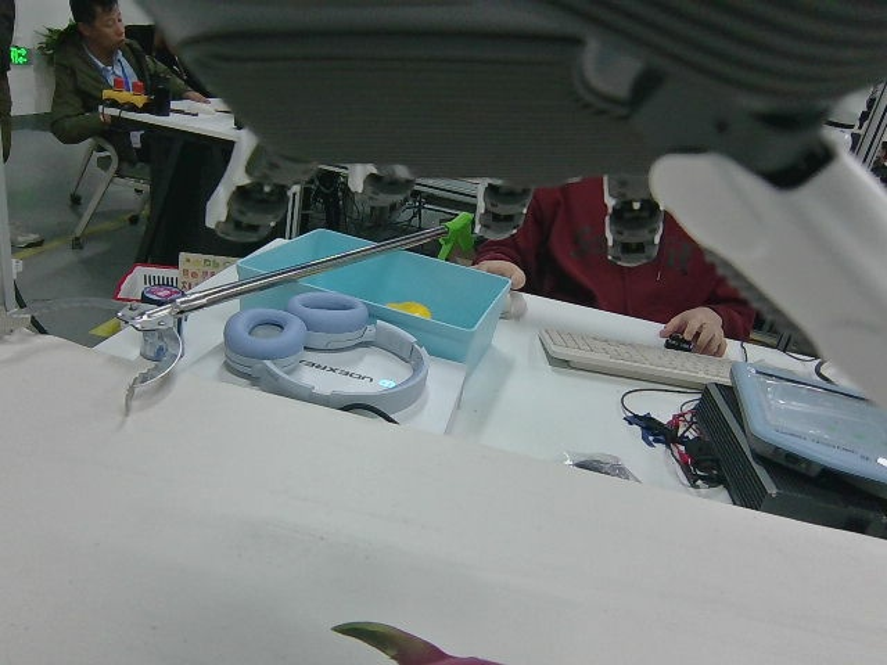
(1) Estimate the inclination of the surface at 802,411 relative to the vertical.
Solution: 89°.
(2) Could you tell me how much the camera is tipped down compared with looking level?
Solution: 24°.
